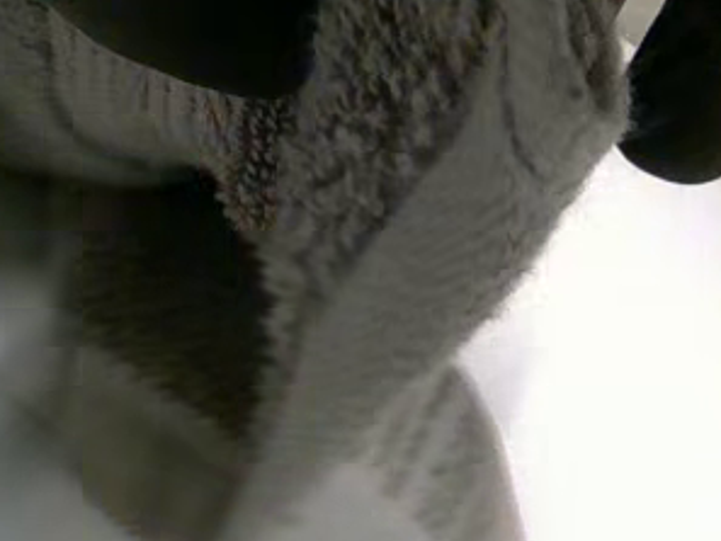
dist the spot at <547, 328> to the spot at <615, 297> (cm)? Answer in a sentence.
The distance from the spot at <547, 328> to the spot at <615, 297> is 5.1 centimeters.
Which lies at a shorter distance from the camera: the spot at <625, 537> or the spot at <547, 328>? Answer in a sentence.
Between the spot at <625, 537> and the spot at <547, 328>, the one closer to the camera is the spot at <625, 537>.
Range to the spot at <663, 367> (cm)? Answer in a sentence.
The distance between the lens and the spot at <663, 367> is 30.5 centimeters.
